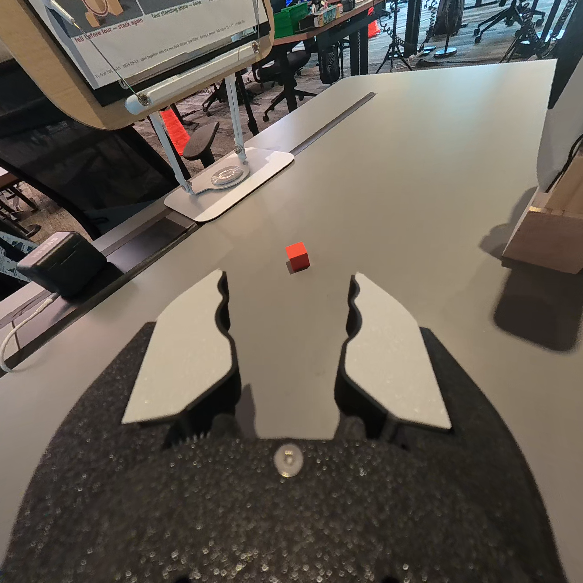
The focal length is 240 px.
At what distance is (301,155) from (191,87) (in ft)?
0.67

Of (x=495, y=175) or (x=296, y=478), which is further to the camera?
(x=495, y=175)

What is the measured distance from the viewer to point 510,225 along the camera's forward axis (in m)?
0.25

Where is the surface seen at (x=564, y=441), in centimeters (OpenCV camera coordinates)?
(15.9, 8.7, 14.2)

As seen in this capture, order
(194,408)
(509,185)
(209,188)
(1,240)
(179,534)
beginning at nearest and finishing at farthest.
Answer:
(179,534), (194,408), (509,185), (209,188), (1,240)

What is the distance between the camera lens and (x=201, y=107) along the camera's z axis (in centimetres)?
412.9

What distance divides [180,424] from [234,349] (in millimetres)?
25

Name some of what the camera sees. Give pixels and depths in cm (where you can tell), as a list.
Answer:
- grey table [410, 158]: 36.9 cm
- black box [63, 261]: 32.3 cm
- small red cube [297, 256]: 26.4 cm
- white cable [31, 316]
- printed sheet [158, 47]: 28.6 cm

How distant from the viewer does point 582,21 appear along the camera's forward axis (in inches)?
5.69

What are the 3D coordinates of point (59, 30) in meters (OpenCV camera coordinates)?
(-0.222, -0.249, 0.234)

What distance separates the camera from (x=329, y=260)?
0.28m

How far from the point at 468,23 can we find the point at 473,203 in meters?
5.53

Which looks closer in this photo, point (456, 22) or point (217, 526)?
point (217, 526)

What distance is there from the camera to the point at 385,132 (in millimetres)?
440

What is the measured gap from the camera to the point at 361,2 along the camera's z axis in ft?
6.69

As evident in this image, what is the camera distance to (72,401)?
0.776ft

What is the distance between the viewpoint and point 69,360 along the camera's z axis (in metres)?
0.27

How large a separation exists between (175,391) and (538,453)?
0.20m
